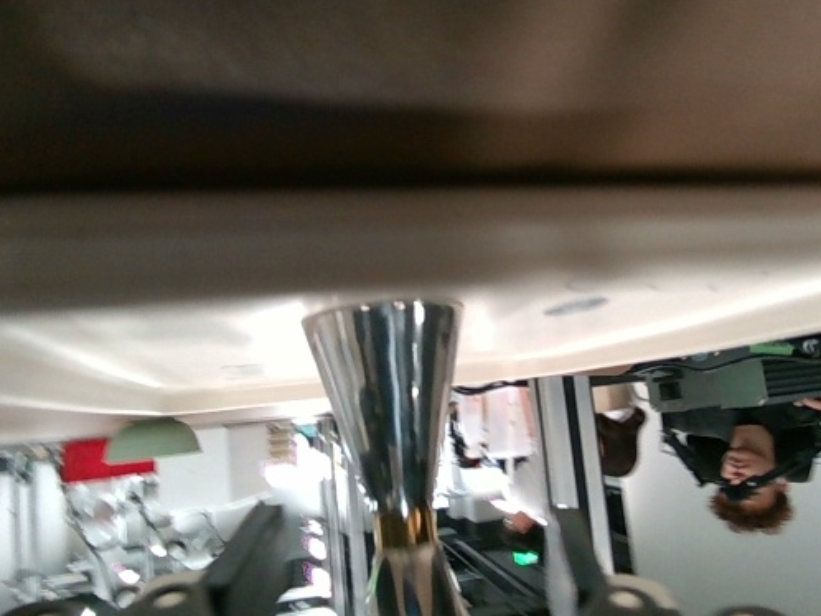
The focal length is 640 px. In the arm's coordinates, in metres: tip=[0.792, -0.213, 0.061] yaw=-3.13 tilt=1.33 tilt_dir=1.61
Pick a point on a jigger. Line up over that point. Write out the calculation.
Jigger: pixel (381, 353)
Where the gripper would land: (386, 321)
Gap right in the image: about 0.001 m
Gap up in the image: about 0.034 m (measured in the arm's xy plane; from this camera angle, the point appears below the landing spot)
Image right, in the arm's axes = (cos(yaw), sin(yaw)) = (cos(-3.13), sin(-3.13)) = (-1.000, -0.012)
Image up, in the arm's axes = (-sin(yaw), cos(yaw)) = (0.012, -1.000)
Move = gap right * image right + gap up * image up = 0.001 * (-1.000, -0.012) + 0.034 * (0.012, -1.000) = (-0.001, -0.034) m
Target = tip + move = (0.792, -0.213) + (-0.001, -0.034) = (0.791, -0.247) m
Length of the move = sqrt((-0.001)^2 + (-0.034)^2) = 0.034 m
Lined up already (within 0.02 m)? 0.034 >= 0.02, so no
